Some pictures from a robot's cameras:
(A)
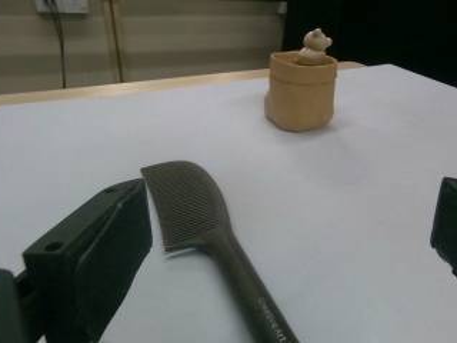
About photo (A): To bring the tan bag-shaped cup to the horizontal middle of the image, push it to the left.
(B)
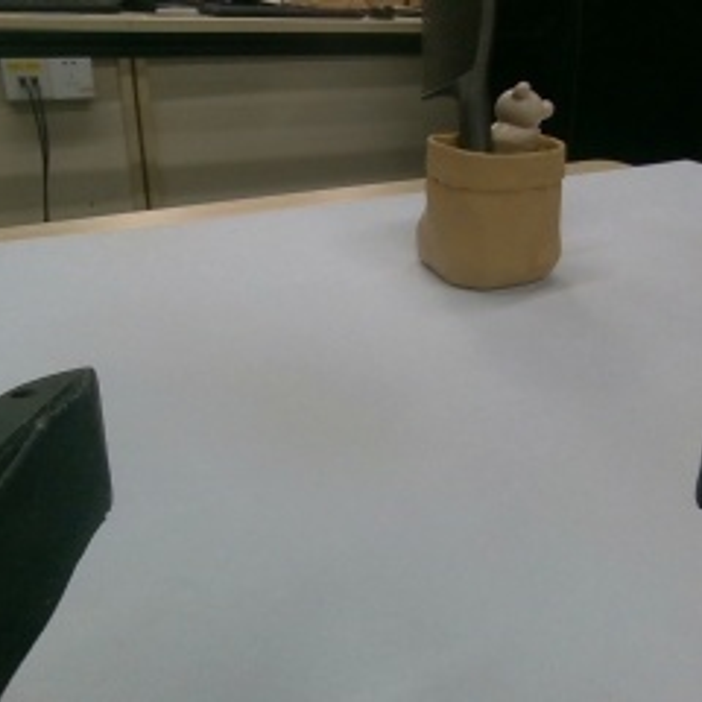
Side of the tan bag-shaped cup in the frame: right.
